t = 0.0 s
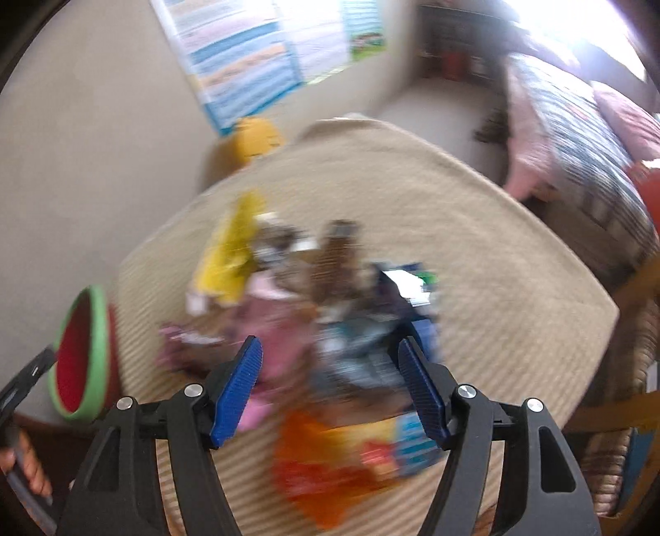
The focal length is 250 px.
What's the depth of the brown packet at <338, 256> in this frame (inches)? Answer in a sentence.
The estimated depth of the brown packet at <338, 256> from the camera is 7.5 inches.
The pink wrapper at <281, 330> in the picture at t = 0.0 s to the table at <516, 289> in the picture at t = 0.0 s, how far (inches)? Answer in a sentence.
A string stretched from the pink wrapper at <281, 330> in the picture at t = 0.0 s to the table at <516, 289> in the picture at t = 0.0 s would measure 8.4 inches.
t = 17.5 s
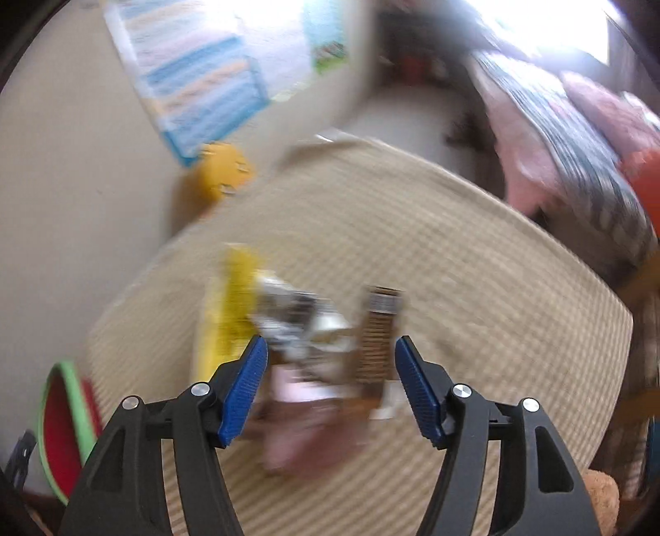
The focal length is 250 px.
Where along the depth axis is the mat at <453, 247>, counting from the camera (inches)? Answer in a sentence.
The distance between the lens and the mat at <453, 247> is 8.3 inches.
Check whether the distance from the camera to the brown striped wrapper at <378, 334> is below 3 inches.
No
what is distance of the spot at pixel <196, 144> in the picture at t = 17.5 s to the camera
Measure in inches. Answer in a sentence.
The spot at pixel <196, 144> in the picture at t = 17.5 s appears at a camera distance of 20.2 inches.
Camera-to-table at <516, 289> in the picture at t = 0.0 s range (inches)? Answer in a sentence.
The table at <516, 289> in the picture at t = 0.0 s is at a depth of 7.6 inches.
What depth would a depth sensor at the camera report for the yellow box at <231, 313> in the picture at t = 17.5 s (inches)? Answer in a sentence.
Seen from the camera, the yellow box at <231, 313> in the picture at t = 17.5 s lies at a depth of 6.2 inches.
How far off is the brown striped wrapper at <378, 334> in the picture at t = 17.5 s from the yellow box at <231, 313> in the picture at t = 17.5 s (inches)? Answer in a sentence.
From the yellow box at <231, 313> in the picture at t = 17.5 s to the brown striped wrapper at <378, 334> in the picture at t = 17.5 s it is 3.7 inches.
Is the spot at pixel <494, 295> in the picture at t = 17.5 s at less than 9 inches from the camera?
Yes
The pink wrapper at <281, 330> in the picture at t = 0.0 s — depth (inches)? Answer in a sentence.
Along the camera's viewing axis, the pink wrapper at <281, 330> in the picture at t = 0.0 s is 7.2 inches out.
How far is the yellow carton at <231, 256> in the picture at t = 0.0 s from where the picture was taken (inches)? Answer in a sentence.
The yellow carton at <231, 256> in the picture at t = 0.0 s sits 8.8 inches from the camera.
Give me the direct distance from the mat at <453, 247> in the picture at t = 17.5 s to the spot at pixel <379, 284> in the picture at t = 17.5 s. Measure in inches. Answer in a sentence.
The actual distance between the mat at <453, 247> in the picture at t = 17.5 s and the spot at pixel <379, 284> in the picture at t = 17.5 s is close to 3.2 inches.
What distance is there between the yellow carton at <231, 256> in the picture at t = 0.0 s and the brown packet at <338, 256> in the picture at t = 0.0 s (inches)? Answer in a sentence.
Between the yellow carton at <231, 256> in the picture at t = 0.0 s and the brown packet at <338, 256> in the picture at t = 0.0 s, the distance is 4.1 inches.
